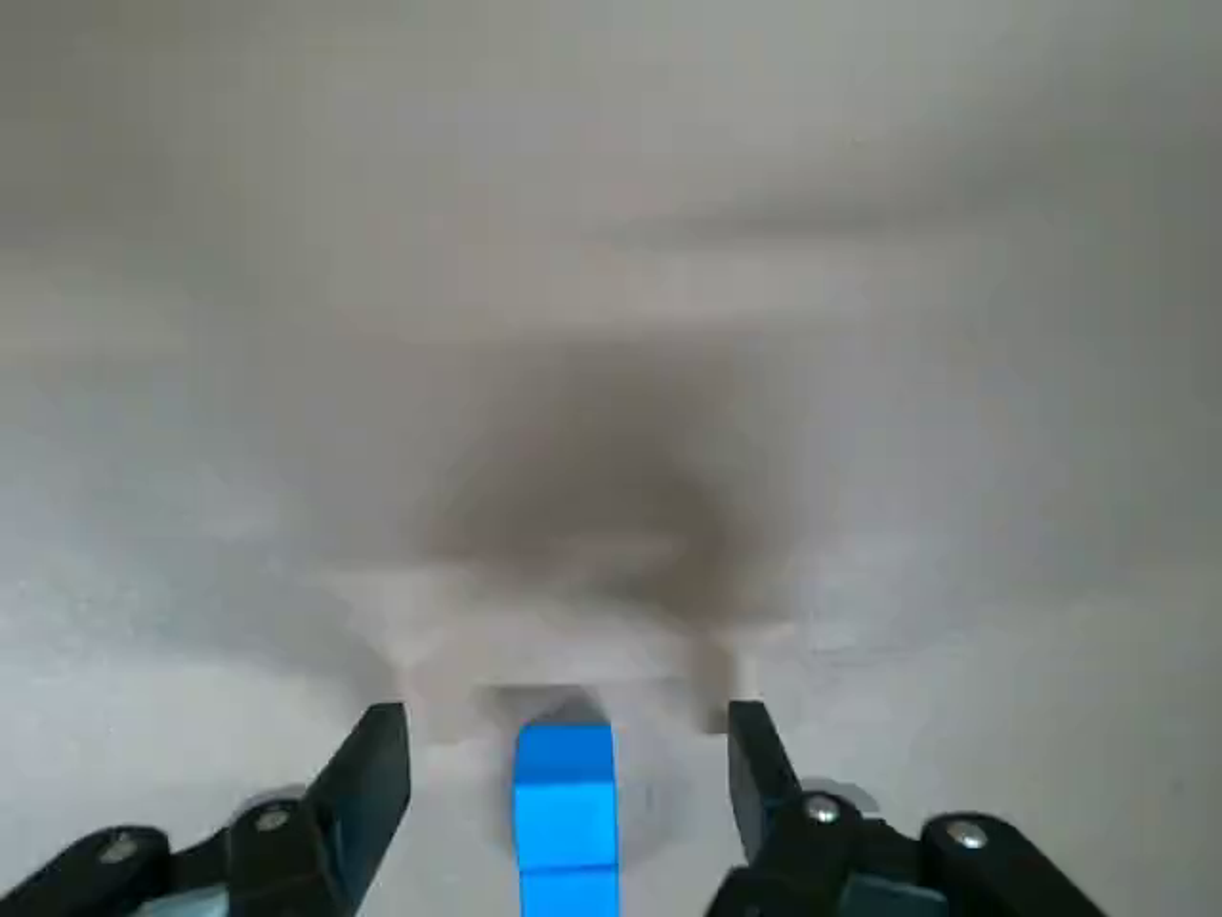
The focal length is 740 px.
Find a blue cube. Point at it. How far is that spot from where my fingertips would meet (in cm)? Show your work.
Where the fingertips would meet: at (573, 721), depth: about 15.6 cm
Blue cube: at (564, 799), depth: about 13.9 cm
Ahead = object depth - fingertip depth = 13.9 - 15.6 = -1.7 cm
Right of the fingertips: about -0.1 cm
Down from the fingertips: about 0.9 cm
Distance = sqrt(ahead^2 + right^2 + down^2) = sqrt((-1.7)^2 + (-0.1)^2 + 0.9^2) = 1.9 cm
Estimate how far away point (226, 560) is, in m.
0.147
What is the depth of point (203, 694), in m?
0.153
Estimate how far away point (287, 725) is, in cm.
15.5
